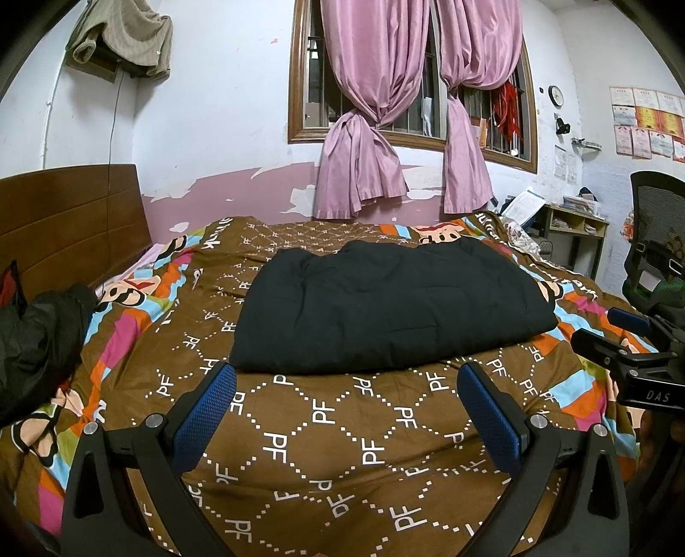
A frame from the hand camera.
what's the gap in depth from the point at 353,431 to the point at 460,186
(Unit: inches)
41.9 inches
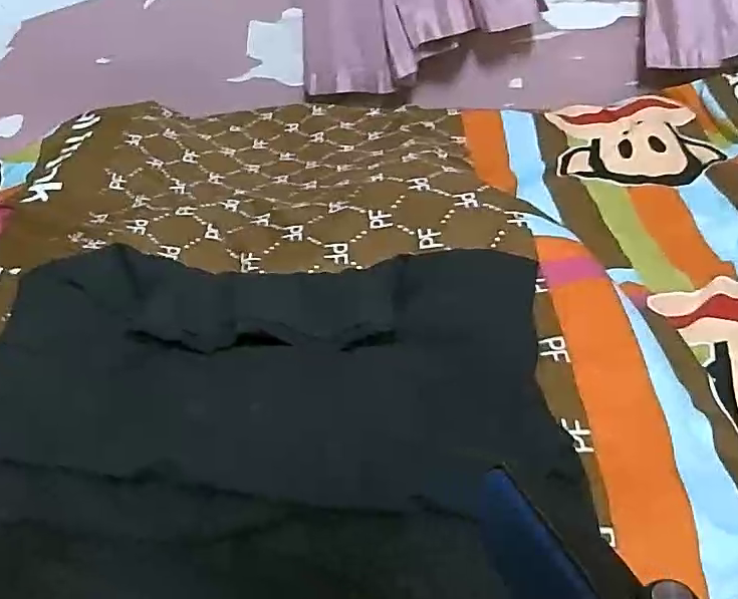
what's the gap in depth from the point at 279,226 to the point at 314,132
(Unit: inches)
12.8 inches
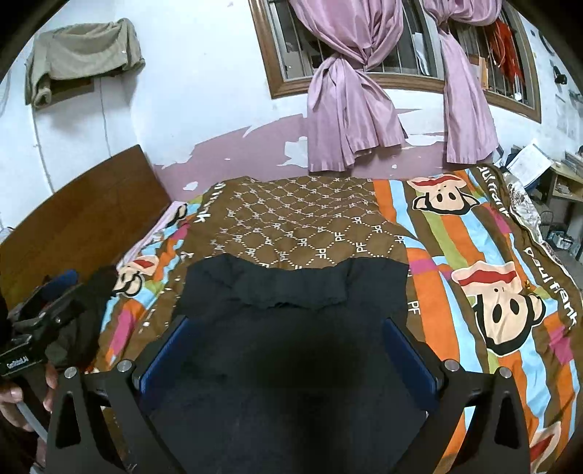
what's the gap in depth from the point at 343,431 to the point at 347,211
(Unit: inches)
16.5 inches
